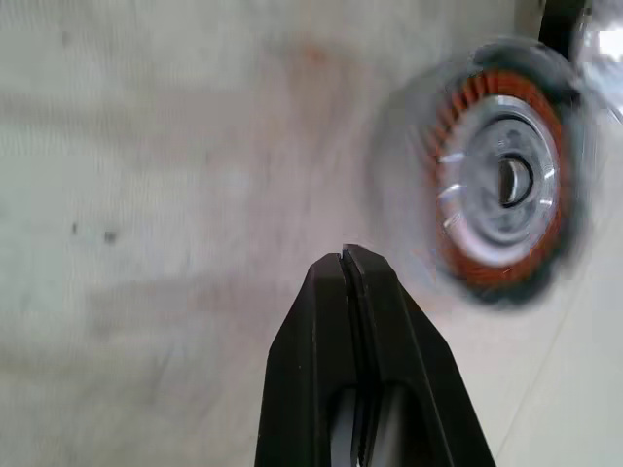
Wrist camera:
### At what distance from the camera does the point at [138, 385] appear (cm)? Number only.
12.4

### Between the point at [51, 81] and the spoked rotor @ [466, 199], what's the distance (cm)? Number only.
13.9

### Quick one: the point at [83, 33] nearer the lens than the spoked rotor @ [466, 199]? Return a boolean.
true

### From where this photo was taken, how far away is the point at [121, 204] (cm)? Number only.
11.3

### Which of the point at [573, 219] and the point at [129, 62] is at the greater distance from the camera?
point at [573, 219]

